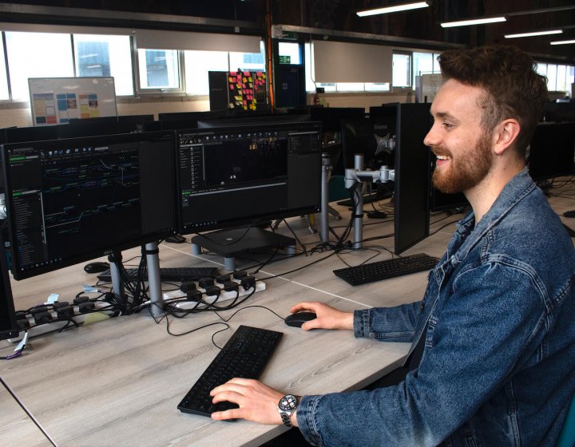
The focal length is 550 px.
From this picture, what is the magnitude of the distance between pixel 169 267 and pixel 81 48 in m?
5.81

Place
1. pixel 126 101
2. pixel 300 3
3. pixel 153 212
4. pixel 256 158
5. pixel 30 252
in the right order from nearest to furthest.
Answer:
pixel 30 252 → pixel 153 212 → pixel 256 158 → pixel 126 101 → pixel 300 3

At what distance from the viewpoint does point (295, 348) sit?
56.8 inches

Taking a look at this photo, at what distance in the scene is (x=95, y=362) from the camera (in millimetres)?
1387

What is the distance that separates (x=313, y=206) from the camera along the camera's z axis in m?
2.26

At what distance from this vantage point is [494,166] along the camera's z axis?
114 centimetres

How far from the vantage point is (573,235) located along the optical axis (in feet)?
8.41

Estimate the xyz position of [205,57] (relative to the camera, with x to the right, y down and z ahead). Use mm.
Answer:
(-1229, -2489, 8188)

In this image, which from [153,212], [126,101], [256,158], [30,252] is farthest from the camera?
[126,101]

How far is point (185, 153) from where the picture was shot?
1855 mm

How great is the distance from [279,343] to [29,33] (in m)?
6.39

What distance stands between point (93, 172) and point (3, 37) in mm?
5784

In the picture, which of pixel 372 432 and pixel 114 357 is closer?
pixel 372 432

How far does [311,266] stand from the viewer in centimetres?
216

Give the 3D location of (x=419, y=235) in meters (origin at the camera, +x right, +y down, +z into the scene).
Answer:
(0.52, 0.05, 2.14)

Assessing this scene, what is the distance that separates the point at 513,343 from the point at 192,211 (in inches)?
49.3

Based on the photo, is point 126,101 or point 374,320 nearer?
point 374,320

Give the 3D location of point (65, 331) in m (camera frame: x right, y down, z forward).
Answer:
(-0.64, 0.31, 1.58)

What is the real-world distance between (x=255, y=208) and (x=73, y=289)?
72cm

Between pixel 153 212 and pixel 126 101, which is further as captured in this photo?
pixel 126 101

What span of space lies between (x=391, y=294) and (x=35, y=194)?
1124 millimetres

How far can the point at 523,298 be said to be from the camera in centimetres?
93

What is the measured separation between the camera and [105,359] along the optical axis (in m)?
1.40
